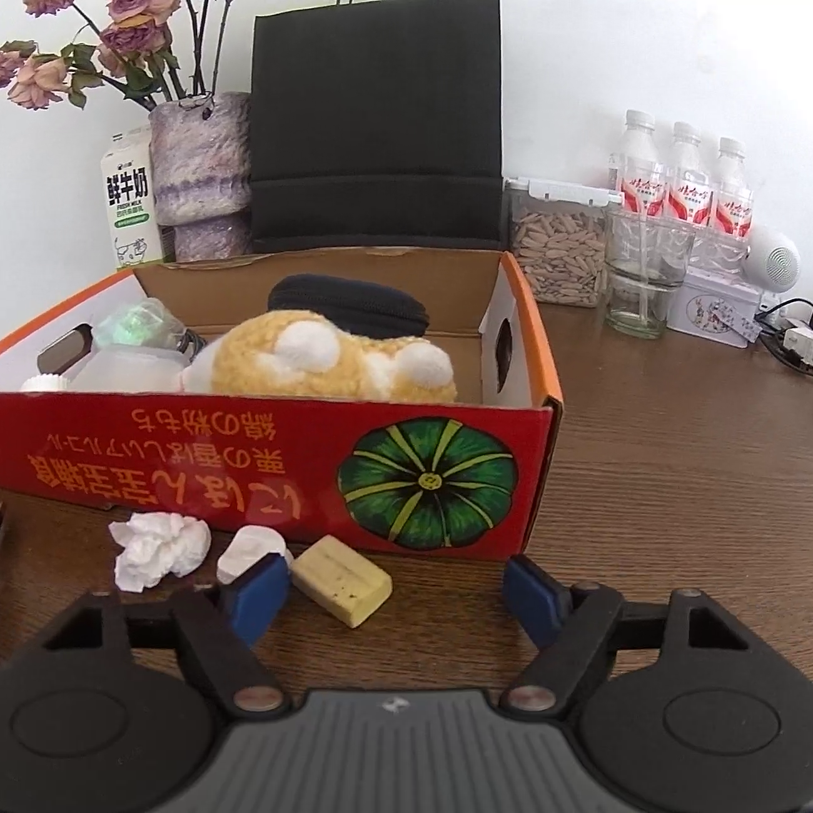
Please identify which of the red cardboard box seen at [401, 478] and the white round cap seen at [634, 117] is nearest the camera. the red cardboard box
